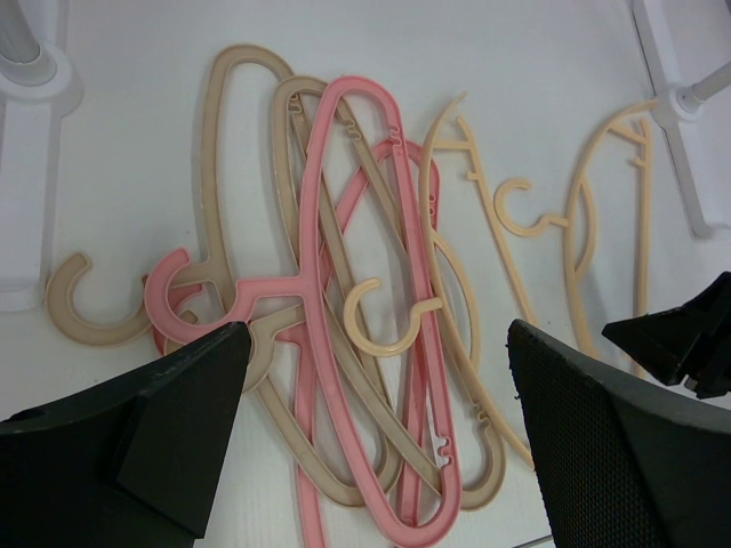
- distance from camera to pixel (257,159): 400 mm
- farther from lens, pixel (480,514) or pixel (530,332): pixel (480,514)
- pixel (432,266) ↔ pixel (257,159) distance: 184 mm
